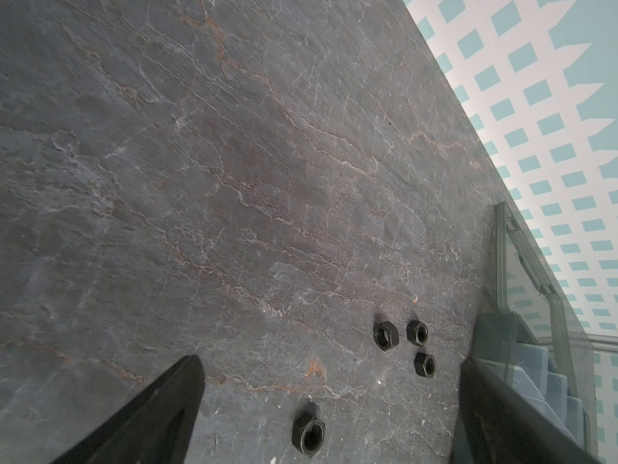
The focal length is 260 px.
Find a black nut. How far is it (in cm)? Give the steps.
Pixel: (308, 429)
Edge pixels: (293, 424), (322, 444)
Size in the image = √((322 - 293)² + (444 - 424)²) = 35 px
Physical size ≈ 2.4 cm
Distance from the camera = focal length · physical size / size in the image = 260 · 2.4 / 35 = 17.8 cm
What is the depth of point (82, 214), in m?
0.14
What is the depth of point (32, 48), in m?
0.14
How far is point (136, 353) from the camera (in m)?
0.14
